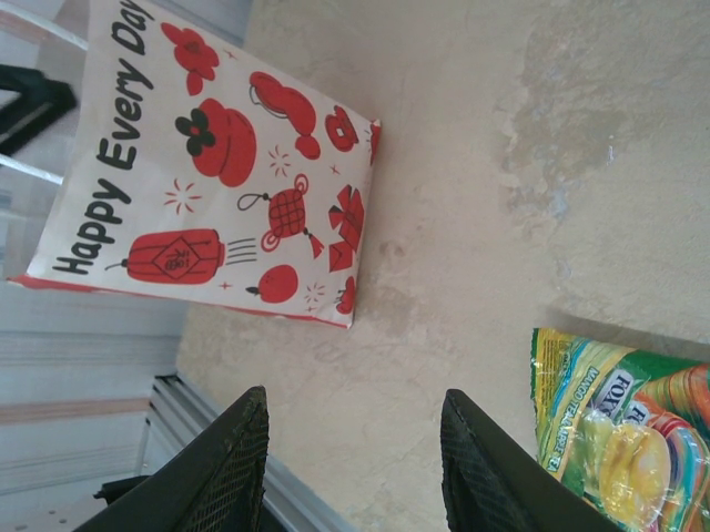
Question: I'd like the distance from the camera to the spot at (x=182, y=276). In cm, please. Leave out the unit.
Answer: 29.5

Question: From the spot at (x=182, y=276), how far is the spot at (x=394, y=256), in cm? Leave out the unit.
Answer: 18.4

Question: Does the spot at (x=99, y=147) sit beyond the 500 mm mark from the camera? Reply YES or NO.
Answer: NO

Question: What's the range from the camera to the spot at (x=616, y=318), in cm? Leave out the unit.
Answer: 26.2

